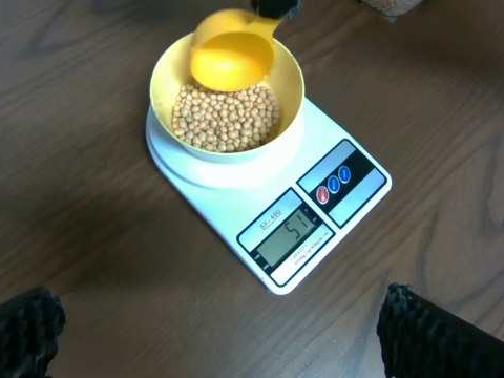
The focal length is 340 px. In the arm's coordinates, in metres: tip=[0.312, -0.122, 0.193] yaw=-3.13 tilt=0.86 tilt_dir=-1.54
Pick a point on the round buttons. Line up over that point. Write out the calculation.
Round buttons: at (335, 183)
Going straight down, the gripper lands at: (225, 326)
Gap right in the image ~ 0.095 m
Gap up in the image ~ 0.119 m
Image right, in the arm's axes = (cos(yaw), sin(yaw)) = (cos(-3.13), sin(-3.13)) = (-1.000, -0.012)
Image up, in the arm's axes = (-sin(yaw), cos(yaw)) = (0.012, -1.000)
Move = gap right * image right + gap up * image up = 0.095 * (-1.000, -0.012) + 0.119 * (0.012, -1.000) = (-0.094, -0.120) m
Goal = tip + move = (0.312, -0.122) + (-0.094, -0.120) = (0.218, -0.242) m
Length of the move = sqrt((-0.094)**2 + (-0.120)**2) = 0.152 m
Already lined up (within 0.02 m)? 0.152 >= 0.02, so no
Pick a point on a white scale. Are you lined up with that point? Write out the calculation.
White scale: at (362, 200)
Going straight down, the gripper lands at: (225, 326)
Gap right in the image ~ 0.119 m
Gap up in the image ~ 0.105 m
Image right, in the arm's axes = (cos(yaw), sin(yaw)) = (cos(-3.13), sin(-3.13)) = (-1.000, -0.012)
Image up, in the arm's axes = (-sin(yaw), cos(yaw)) = (0.012, -1.000)
Move = gap right * image right + gap up * image up = 0.119 * (-1.000, -0.012) + 0.105 * (0.012, -1.000) = (-0.118, -0.106) m
Goal = tip + move = (0.312, -0.122) + (-0.118, -0.106) = (0.194, -0.228) m
Length of the move = sqrt((-0.118)**2 + (-0.106)**2) = 0.159 m
Lined up (within 0.02 m)? 0.159 >= 0.02, so no
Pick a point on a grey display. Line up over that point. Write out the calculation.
Grey display: at (293, 240)
Going straight down, the gripper lands at: (225, 326)
Gap right in the image ~ 0.056 m
Gap up in the image ~ 0.067 m
Image right, in the arm's axes = (cos(yaw), sin(yaw)) = (cos(-3.13), sin(-3.13)) = (-1.000, -0.012)
Image up, in the arm's axes = (-sin(yaw), cos(yaw)) = (0.012, -1.000)
Move = gap right * image right + gap up * image up = 0.056 * (-1.000, -0.012) + 0.067 * (0.012, -1.000) = (-0.055, -0.068) m
Goal = tip + move = (0.312, -0.122) + (-0.055, -0.068) = (0.257, -0.190) m
Length of the move = sqrt((-0.055)**2 + (-0.068)**2) = 0.087 m
Already lined up (within 0.02 m)? 0.087 >= 0.02, so no
